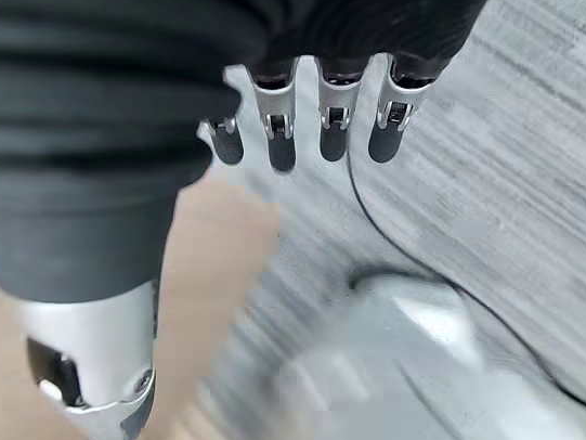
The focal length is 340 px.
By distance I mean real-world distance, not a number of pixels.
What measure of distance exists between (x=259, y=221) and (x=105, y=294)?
1.814 ft

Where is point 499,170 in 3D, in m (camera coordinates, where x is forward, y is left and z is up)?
(0.610, -0.343, 0.081)

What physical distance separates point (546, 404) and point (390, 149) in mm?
629

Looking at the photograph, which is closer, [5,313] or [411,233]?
[5,313]

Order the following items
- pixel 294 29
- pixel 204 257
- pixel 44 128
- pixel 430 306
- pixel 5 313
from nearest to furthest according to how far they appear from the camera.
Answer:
pixel 44 128 < pixel 294 29 < pixel 5 313 < pixel 204 257 < pixel 430 306

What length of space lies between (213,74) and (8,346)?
246mm

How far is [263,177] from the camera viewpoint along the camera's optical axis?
0.66 metres

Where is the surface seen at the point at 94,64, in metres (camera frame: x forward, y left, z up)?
(0.045, 0.027, 0.021)

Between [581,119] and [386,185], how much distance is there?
12.44 inches

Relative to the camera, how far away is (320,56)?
8.7cm

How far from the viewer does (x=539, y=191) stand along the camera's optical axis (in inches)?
23.59

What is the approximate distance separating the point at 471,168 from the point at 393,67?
0.56m

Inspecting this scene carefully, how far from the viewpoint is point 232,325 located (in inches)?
25.46

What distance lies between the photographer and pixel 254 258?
649 mm

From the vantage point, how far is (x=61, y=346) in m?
0.07

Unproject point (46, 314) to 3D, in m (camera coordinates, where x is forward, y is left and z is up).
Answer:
(0.062, 0.047, -0.018)

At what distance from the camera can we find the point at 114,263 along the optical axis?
0.202 feet

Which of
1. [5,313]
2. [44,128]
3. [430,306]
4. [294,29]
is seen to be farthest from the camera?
[430,306]

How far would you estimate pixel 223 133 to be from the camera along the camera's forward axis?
161 millimetres

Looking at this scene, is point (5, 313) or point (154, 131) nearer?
point (154, 131)

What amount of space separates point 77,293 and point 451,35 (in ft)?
0.32

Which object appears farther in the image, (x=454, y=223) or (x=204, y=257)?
(x=454, y=223)

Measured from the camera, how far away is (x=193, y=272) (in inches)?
16.99
